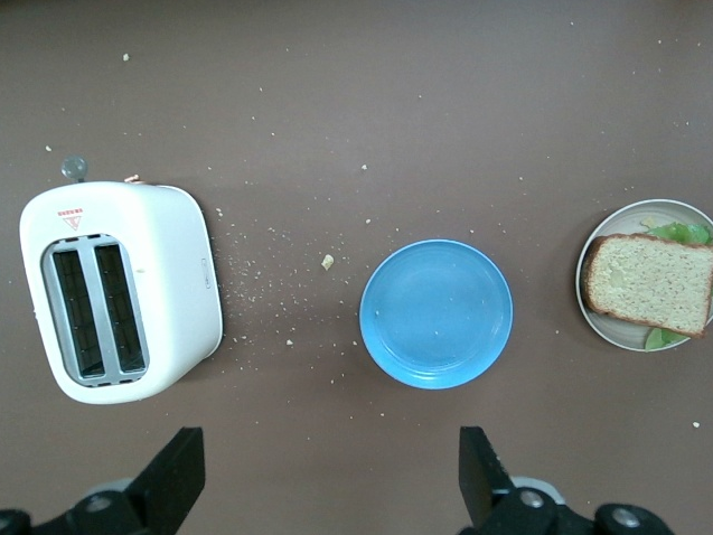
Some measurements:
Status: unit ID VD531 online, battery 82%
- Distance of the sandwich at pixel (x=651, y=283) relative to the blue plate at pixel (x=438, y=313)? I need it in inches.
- 10.3 inches
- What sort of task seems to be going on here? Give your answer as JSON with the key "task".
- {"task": "preparing or serving food"}
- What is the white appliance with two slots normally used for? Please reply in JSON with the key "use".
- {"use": "toasting bread"}
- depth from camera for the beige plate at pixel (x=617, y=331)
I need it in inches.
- 22.5 inches
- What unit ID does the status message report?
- The unit ID is VD531.
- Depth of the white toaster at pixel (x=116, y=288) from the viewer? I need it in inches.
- 17.3 inches
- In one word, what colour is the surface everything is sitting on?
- Brown
